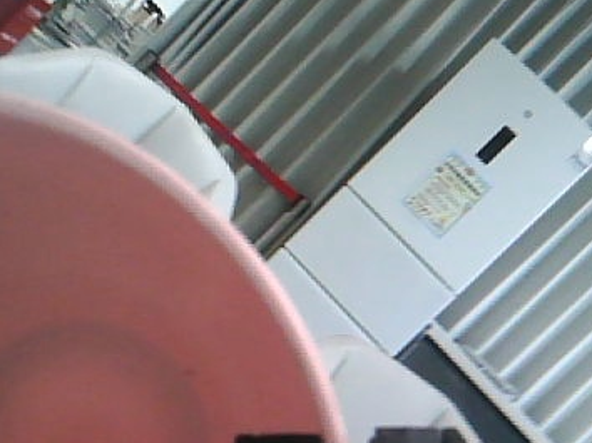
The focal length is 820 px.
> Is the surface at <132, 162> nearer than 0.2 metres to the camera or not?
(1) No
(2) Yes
2
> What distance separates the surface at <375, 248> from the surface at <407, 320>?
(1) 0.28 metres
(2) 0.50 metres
1
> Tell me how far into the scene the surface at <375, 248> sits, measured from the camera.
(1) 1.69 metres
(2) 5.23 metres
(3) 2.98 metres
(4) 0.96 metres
3
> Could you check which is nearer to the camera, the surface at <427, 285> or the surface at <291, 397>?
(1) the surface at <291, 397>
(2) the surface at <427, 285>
1
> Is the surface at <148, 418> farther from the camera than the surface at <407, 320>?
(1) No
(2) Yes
1
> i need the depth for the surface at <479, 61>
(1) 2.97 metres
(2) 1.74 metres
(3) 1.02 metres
1
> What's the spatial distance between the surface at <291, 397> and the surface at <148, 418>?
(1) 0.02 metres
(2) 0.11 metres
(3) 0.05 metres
3
